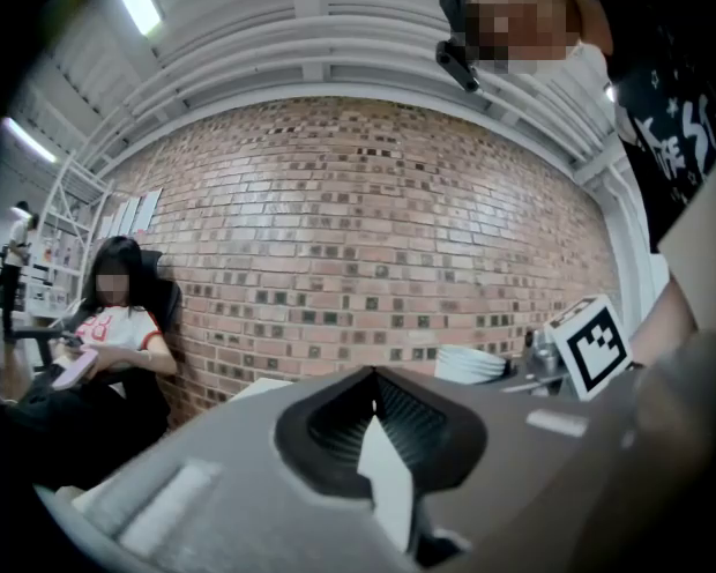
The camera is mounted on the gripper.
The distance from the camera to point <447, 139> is 28.7 inches.
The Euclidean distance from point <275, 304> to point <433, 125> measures 49.5 inches.
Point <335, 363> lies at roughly 22.0 inches from the camera.
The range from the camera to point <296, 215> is 24.7 inches.
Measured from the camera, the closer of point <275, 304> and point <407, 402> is point <407, 402>.
